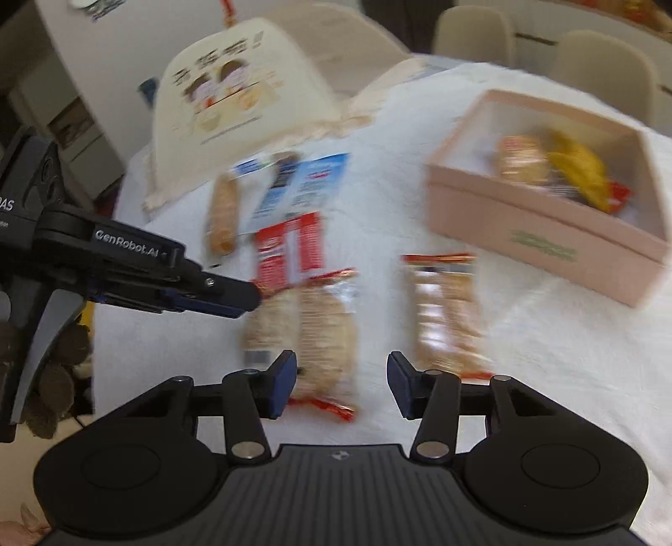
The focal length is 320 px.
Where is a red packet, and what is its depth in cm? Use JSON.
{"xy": [288, 247], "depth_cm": 27.9}
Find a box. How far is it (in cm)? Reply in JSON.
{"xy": [607, 266], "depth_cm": 16.6}
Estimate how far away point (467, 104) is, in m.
0.408
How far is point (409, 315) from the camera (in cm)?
22.5
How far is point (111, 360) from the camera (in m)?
0.279
